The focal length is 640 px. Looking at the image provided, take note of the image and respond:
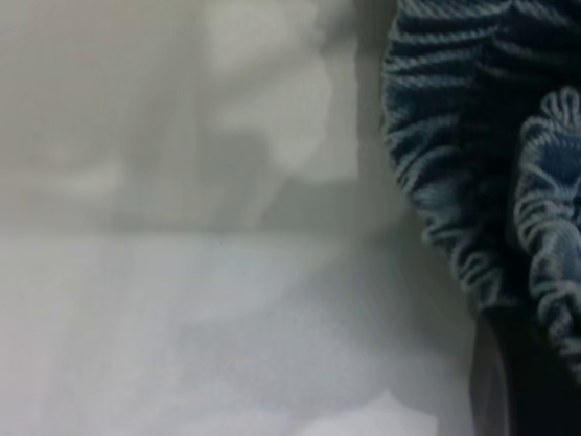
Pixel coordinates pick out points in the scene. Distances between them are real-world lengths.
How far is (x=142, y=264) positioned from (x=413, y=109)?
0.243 ft

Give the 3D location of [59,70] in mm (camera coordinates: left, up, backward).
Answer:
(49, 31, -138)

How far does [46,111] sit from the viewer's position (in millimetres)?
139

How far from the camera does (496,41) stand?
0.411 feet

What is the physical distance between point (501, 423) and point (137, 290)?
97 millimetres

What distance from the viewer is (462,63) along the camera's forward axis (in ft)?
0.419

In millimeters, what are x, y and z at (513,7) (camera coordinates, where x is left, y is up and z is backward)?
(-43, 40, -123)

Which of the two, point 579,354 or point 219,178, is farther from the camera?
point 219,178

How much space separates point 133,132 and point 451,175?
7.2cm

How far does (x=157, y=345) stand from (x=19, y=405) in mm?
34

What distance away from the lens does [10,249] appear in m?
0.145

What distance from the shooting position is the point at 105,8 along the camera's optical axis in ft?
0.450

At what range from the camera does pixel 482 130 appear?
5.18 inches

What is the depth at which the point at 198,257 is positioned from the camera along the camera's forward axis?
6.30 inches

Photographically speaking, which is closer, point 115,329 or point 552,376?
point 552,376

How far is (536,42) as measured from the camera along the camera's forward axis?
0.125 m

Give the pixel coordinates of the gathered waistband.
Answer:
(567,163)
